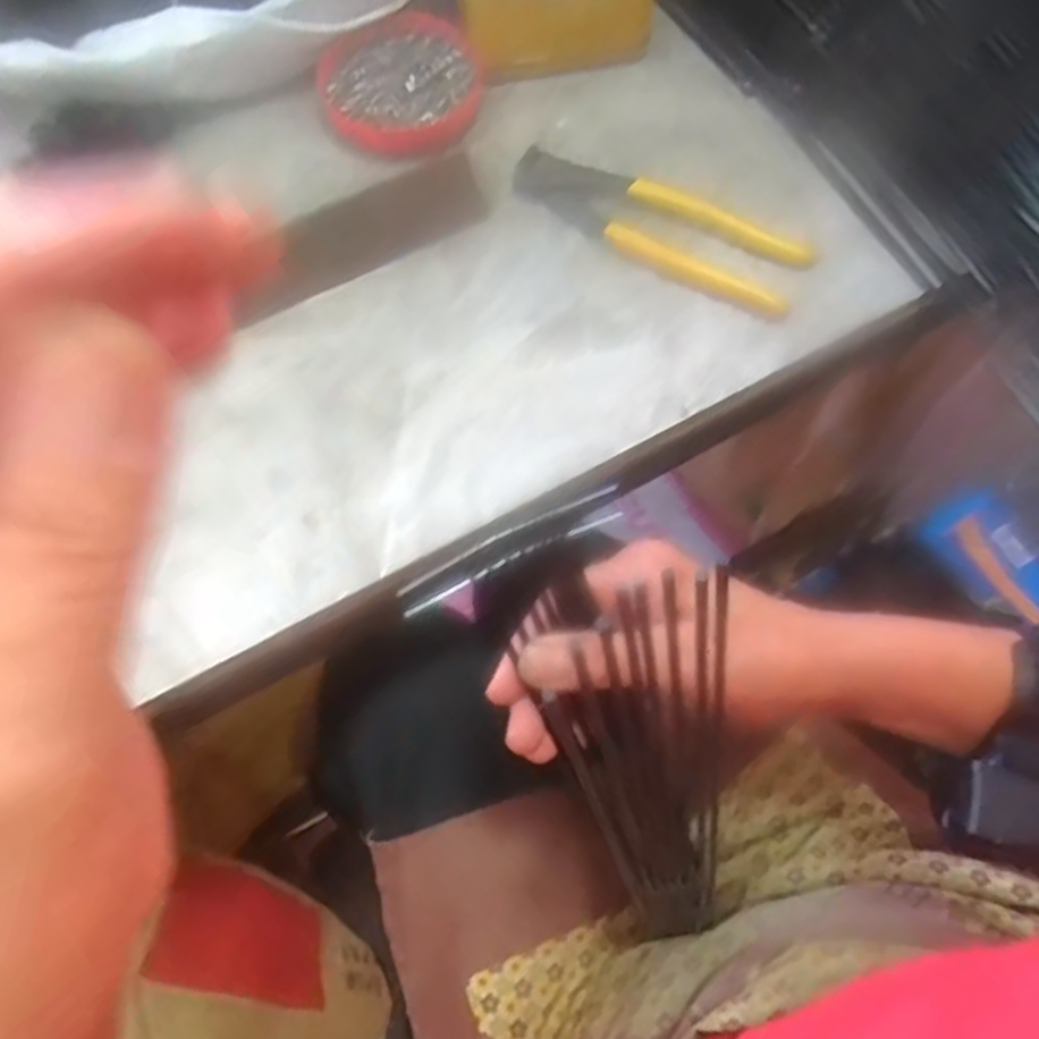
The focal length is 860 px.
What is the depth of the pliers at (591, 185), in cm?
46.2
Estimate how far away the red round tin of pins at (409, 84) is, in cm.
49.1
